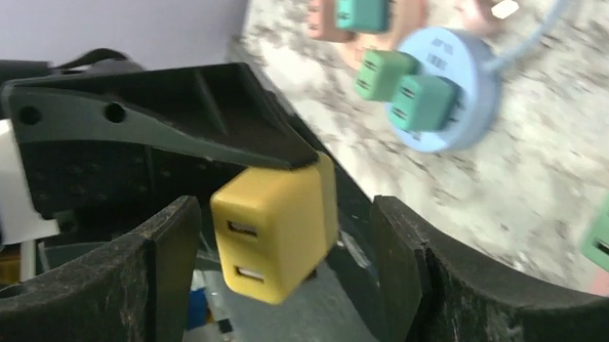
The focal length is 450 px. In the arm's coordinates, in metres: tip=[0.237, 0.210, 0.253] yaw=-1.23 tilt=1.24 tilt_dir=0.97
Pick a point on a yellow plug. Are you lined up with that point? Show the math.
Yellow plug: pixel (273, 206)
Going straight down, the gripper lands at: (287, 203)
Offset right in the picture ~ 0.006 m, ignoring height (the point only appears left of the landing spot because of the viewpoint)
Offset up in the picture ~ 0.000 m
Picture right, in the arm's axes = (cos(yaw), sin(yaw)) = (cos(-1.23), sin(-1.23)) = (0.334, -0.942)
Picture up, in the arm's axes = (-sin(yaw), cos(yaw)) = (0.942, 0.334)
Move = offset right * picture right + offset up * picture up = 0.006 * (0.334, -0.942) + 0.000 * (0.942, 0.334) = (0.002, -0.006) m
Target = tip + move = (0.237, 0.210) + (0.002, -0.006) = (0.239, 0.204) m
Distance to move = sqrt(0.002**2 + (-0.006)**2) = 0.006 m
Lined up (within 0.02 m)? 0.006 < 0.02, so yes
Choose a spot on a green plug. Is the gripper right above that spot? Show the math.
Green plug: pixel (387, 66)
Going straight down, the gripper lands at: (287, 203)
Offset right in the picture ~ -0.152 m, ignoring height (the point only appears right of the landing spot because of the viewpoint)
Offset up in the picture ~ 0.085 m
Picture right, in the arm's axes = (cos(yaw), sin(yaw)) = (cos(-1.23), sin(-1.23)) = (0.334, -0.942)
Picture up, in the arm's axes = (-sin(yaw), cos(yaw)) = (0.942, 0.334)
Move = offset right * picture right + offset up * picture up = -0.152 * (0.334, -0.942) + 0.085 * (0.942, 0.334) = (0.029, 0.172) m
Target = tip + move = (0.237, 0.210) + (0.029, 0.172) = (0.266, 0.382) m
Distance to move = sqrt(0.029**2 + 0.172**2) = 0.174 m
Lined up (within 0.02 m)? 0.174 >= 0.02, so no
